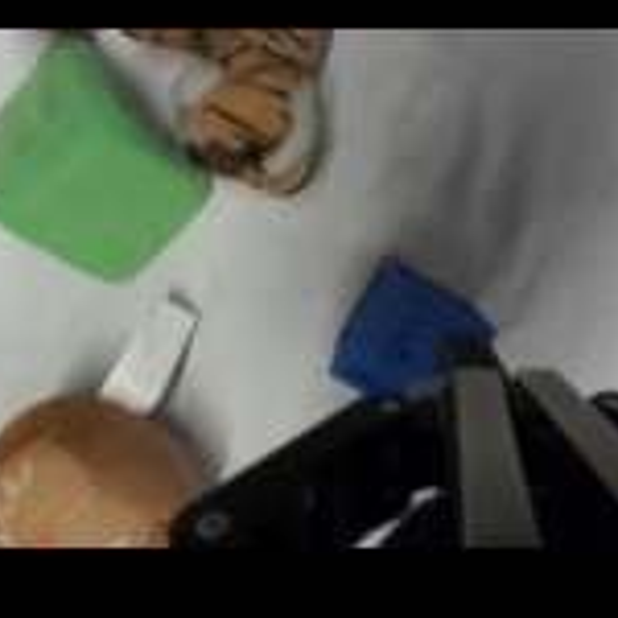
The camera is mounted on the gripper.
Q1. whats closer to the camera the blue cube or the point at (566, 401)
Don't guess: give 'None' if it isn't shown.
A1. the point at (566, 401)

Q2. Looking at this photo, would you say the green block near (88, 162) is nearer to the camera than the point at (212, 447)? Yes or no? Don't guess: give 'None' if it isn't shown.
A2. yes

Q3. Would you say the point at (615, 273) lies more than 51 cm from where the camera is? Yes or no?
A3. no

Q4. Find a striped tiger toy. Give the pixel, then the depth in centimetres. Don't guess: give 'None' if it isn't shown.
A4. (245, 96), 20.2 cm

